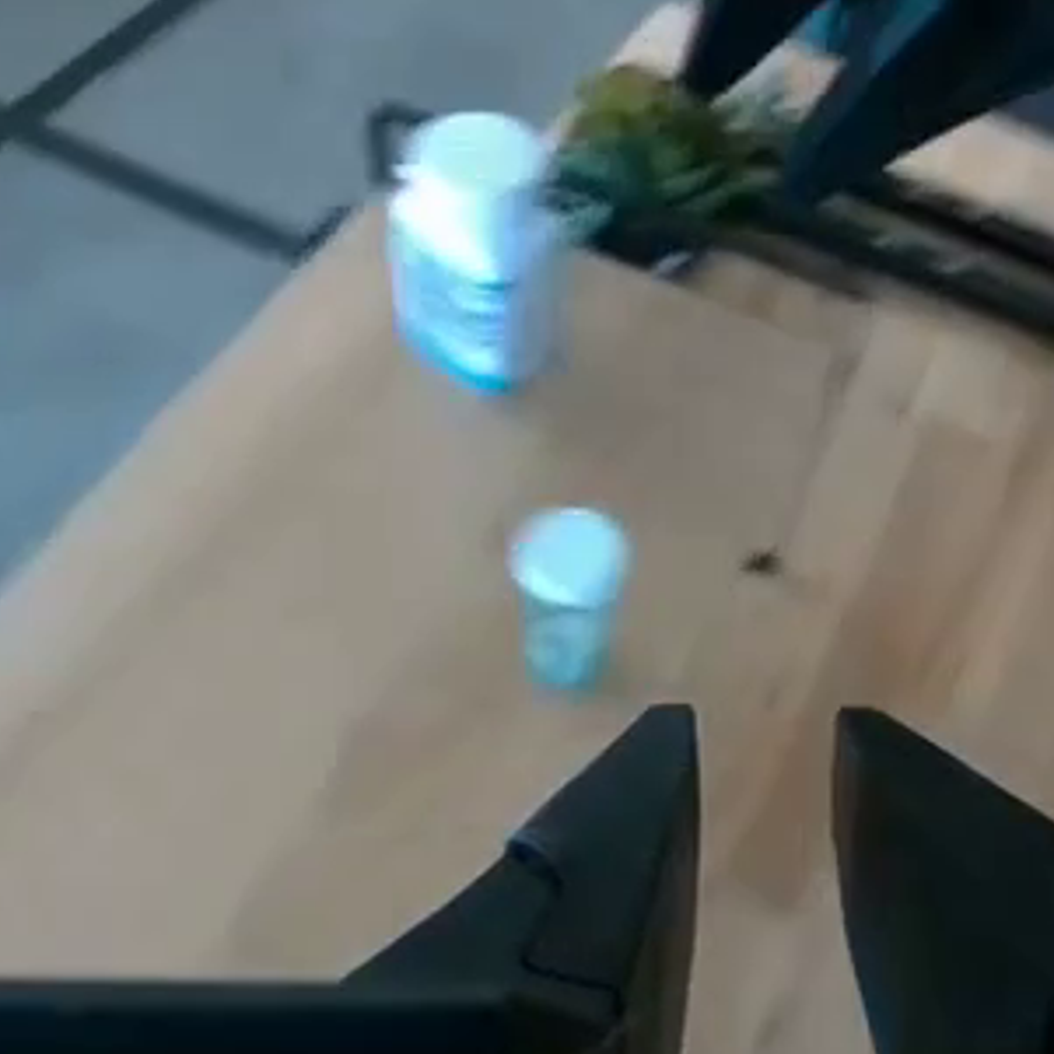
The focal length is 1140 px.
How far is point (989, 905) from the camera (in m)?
0.07
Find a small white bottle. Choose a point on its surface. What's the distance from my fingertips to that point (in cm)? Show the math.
Where the fingertips would meet: at (784, 764), depth ≈ 11.0 cm
Small white bottle: at (474, 222), depth ≈ 33.9 cm
Ahead = object depth - fingertip depth = 33.9 - 11.0 = 22.9 cm
Right of the fingertips ≈ -7.1 cm
Down from the fingertips ≈ -12.2 cm
Total distance = √(ahead² + right² + down²) = √(22.9² + (-7.1)² + (-12.2)²) = 26.9 cm
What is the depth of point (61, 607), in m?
0.33
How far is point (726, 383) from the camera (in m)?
0.40
